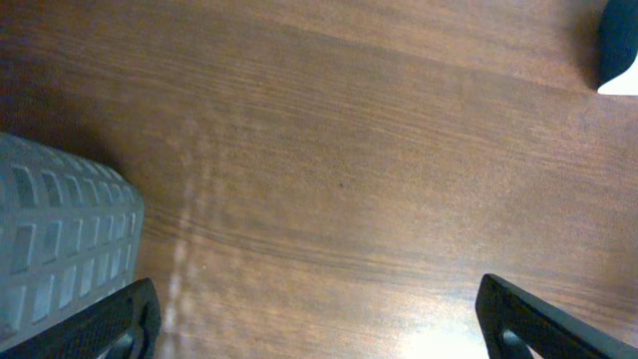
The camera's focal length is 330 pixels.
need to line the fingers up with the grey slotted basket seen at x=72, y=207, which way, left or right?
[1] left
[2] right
1
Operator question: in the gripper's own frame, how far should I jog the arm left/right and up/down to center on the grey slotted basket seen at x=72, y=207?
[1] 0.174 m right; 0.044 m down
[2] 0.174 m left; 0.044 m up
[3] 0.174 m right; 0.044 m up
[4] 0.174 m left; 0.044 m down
4
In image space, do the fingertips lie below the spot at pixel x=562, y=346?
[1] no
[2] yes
1
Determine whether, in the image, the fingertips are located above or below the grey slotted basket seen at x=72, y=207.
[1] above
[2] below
2
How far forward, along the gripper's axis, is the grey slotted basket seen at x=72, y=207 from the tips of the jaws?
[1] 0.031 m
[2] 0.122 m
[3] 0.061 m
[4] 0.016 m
2
